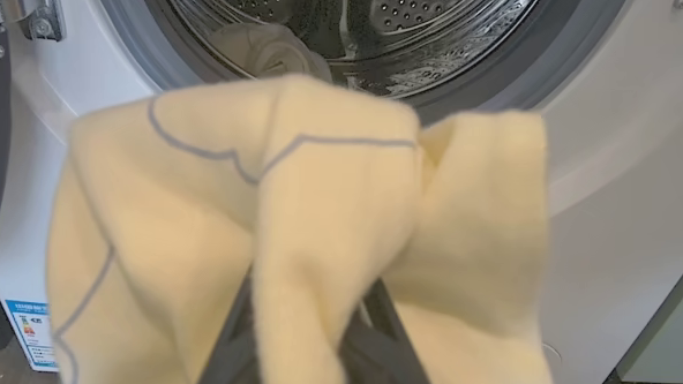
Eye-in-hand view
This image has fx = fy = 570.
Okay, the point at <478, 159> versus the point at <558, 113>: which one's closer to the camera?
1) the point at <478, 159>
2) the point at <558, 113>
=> 1) the point at <478, 159>
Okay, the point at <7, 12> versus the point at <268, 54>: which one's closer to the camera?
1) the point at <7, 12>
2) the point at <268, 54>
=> 1) the point at <7, 12>
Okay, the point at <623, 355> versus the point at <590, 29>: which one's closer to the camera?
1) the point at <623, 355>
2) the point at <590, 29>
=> 2) the point at <590, 29>
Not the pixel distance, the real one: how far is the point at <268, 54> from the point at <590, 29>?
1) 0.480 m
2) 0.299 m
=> 2) 0.299 m
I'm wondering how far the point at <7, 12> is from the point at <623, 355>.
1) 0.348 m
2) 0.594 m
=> 2) 0.594 m
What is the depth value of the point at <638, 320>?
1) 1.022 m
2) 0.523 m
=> 2) 0.523 m
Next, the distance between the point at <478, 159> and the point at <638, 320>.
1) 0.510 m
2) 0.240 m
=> 1) 0.510 m
